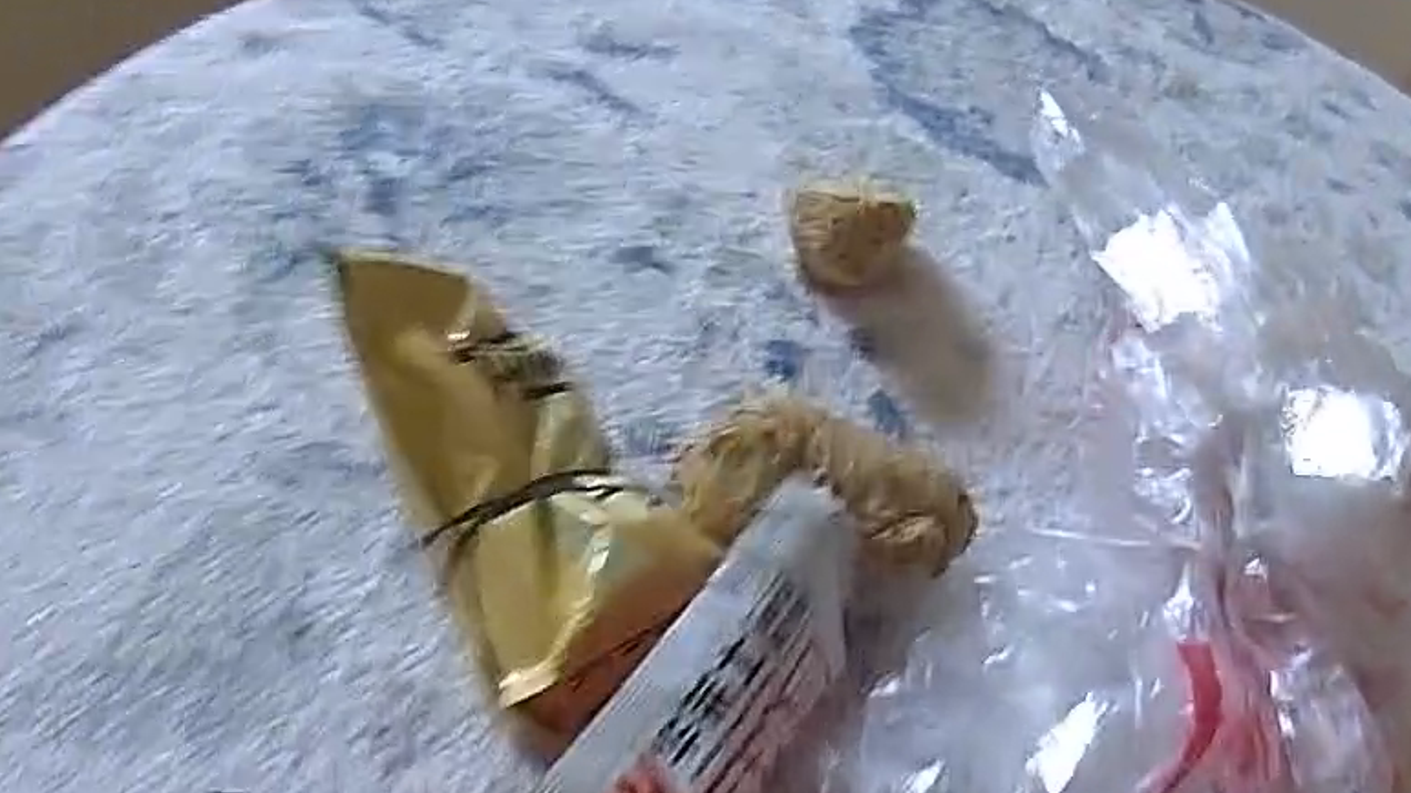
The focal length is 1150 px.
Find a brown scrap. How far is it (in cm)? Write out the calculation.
Location: (909, 505)
Edge pixels: (677, 457), (971, 502)
Span in the image = √((971 − 677)² + (502 − 457)²) = 297 px
Physical span ≈ 4.6 cm
Depth = focal length × physical span / span in the image = 1150 × 4.6 / 297 = 17.8 cm
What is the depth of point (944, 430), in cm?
20.1
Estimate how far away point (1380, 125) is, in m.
0.299
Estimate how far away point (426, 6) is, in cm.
24.9
